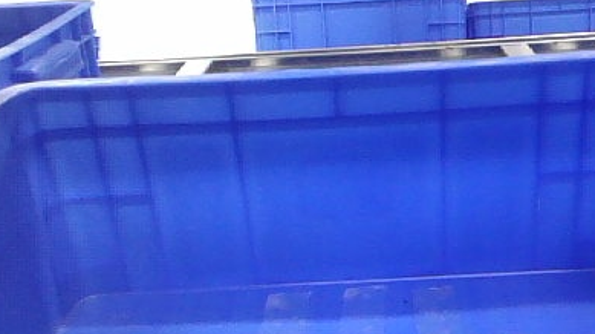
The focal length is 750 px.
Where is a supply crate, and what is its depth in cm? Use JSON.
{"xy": [413, 11], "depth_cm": 150.7}
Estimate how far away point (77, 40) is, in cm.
73.8
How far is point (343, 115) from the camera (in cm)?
49.7
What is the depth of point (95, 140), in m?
0.503
